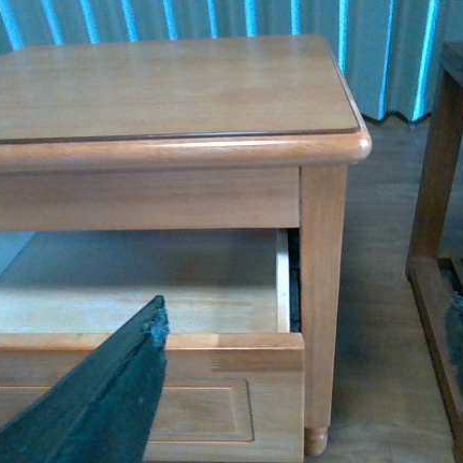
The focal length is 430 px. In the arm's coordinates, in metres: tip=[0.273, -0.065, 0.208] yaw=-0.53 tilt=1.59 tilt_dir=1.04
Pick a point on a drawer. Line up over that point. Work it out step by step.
Drawer: at (207, 399)
Going straight down, the gripper lands at: (300, 432)
Gap right in the image ~ -0.059 m
Gap up in the image ~ 0.123 m
Image right, in the arm's axes = (cos(yaw), sin(yaw)) = (cos(-0.53), sin(-0.53)) = (0.863, -0.506)
Image up, in the arm's axes = (-sin(yaw), cos(yaw)) = (0.506, 0.863)
Move = gap right * image right + gap up * image up = -0.059 * (0.863, -0.506) + 0.123 * (0.506, 0.863) = (0.011, 0.136) m
Goal = tip + move = (0.273, -0.065) + (0.011, 0.136) = (0.284, 0.071) m
Length of the move = sqrt(0.011**2 + 0.136**2) = 0.136 m
Already lined up (within 0.02 m)? 0.136 >= 0.02, so no
